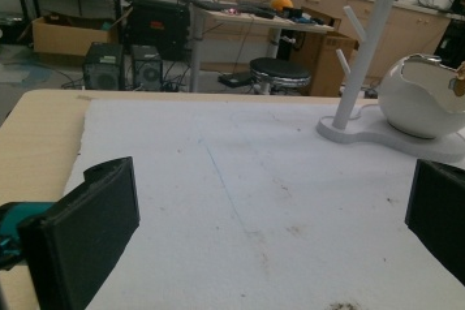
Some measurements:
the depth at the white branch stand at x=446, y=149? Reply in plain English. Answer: From where the picture was taken, the white branch stand at x=446, y=149 is about 41.5 centimetres away.
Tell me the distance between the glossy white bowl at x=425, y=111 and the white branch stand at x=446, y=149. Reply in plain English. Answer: A straight line from the glossy white bowl at x=425, y=111 to the white branch stand at x=446, y=149 would be 7.9 centimetres long.
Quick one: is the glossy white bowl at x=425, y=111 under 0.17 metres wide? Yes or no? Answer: yes
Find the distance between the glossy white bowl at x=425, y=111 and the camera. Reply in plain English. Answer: The glossy white bowl at x=425, y=111 appears at a camera distance of 38.3 centimetres.
